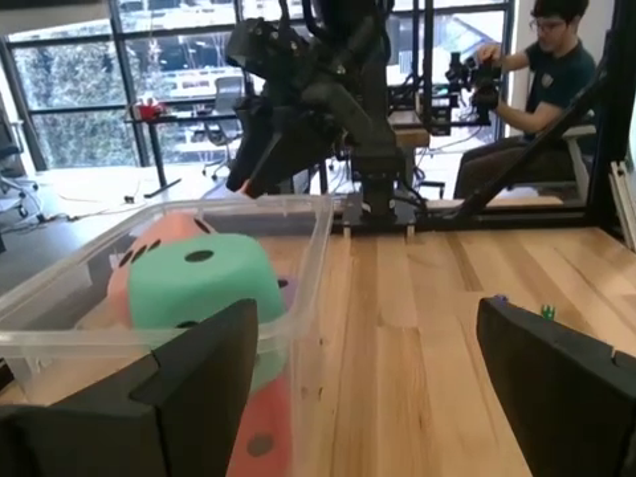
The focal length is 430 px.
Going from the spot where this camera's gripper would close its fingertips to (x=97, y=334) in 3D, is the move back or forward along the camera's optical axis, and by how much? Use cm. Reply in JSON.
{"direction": "forward", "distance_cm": 10.4}

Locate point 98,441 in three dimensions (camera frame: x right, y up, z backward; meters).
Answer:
(-0.023, -0.021, -0.045)

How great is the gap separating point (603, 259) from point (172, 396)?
0.67 metres

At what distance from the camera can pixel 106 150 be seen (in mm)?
4562

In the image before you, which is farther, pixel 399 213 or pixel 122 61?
pixel 122 61

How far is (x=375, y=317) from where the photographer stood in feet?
1.60

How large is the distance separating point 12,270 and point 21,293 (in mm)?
3286

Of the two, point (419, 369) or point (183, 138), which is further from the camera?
point (183, 138)

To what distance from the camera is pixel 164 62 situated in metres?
4.21

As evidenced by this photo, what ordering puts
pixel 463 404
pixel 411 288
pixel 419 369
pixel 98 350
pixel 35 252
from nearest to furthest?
1. pixel 98 350
2. pixel 463 404
3. pixel 419 369
4. pixel 411 288
5. pixel 35 252

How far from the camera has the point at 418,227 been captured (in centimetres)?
72.8

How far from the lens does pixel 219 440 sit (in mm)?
80

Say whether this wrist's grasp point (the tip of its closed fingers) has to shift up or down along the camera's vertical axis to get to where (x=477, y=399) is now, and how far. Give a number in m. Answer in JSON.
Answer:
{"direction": "down", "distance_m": 0.115}

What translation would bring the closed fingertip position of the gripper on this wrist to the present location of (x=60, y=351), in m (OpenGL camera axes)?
(-0.139, -0.035, -0.101)

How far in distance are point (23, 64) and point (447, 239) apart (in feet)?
16.87

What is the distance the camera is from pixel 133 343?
0.20m

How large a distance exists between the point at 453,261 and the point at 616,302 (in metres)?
0.20

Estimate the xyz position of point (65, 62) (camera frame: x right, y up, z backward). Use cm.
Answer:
(-249.6, 173.9, -431.7)

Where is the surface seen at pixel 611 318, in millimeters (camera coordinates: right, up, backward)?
(316, -86, -444)

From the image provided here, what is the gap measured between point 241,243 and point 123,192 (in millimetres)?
4410

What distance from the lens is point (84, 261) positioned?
313 millimetres

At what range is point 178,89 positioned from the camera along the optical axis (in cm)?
427.2

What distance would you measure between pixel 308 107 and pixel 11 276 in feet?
10.62

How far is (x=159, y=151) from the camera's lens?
14.273 ft

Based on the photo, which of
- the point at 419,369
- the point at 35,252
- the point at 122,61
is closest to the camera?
the point at 419,369

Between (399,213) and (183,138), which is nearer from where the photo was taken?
(399,213)

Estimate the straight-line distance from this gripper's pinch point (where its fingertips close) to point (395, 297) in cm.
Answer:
43.0
